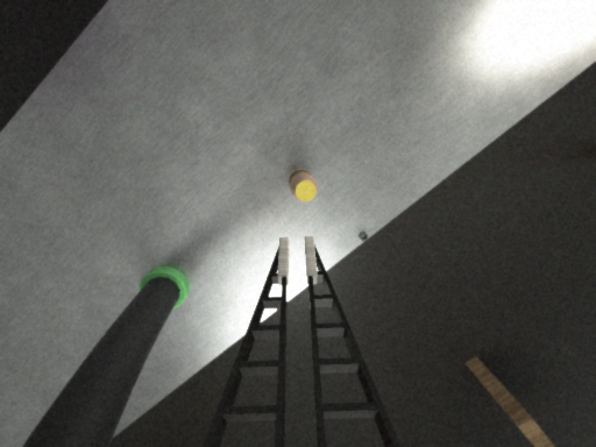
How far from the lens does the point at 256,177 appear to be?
0.452 m

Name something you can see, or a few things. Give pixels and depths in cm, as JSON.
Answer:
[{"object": "bottle", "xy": [303, 184], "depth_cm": 35.8}]

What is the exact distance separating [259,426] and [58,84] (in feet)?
6.688

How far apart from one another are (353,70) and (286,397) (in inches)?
71.83

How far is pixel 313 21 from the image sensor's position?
0.382 meters

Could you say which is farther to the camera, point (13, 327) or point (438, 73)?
point (13, 327)

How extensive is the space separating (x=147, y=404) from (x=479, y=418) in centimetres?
228.7

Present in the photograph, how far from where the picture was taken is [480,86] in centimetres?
42.9

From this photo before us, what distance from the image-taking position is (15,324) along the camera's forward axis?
1.682 feet

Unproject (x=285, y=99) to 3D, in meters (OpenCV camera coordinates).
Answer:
(-0.020, -0.207, 0.414)

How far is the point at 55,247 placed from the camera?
1.531 feet

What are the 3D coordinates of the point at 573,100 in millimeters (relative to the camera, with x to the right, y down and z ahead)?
(1251, -558, 1124)

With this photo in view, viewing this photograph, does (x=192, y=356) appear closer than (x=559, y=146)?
Yes

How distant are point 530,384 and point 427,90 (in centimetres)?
233.7

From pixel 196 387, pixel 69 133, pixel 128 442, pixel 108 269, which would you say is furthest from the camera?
pixel 128 442

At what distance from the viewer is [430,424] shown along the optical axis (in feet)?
5.852

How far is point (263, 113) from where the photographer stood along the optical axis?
16.47 inches

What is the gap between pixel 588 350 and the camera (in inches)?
65.23
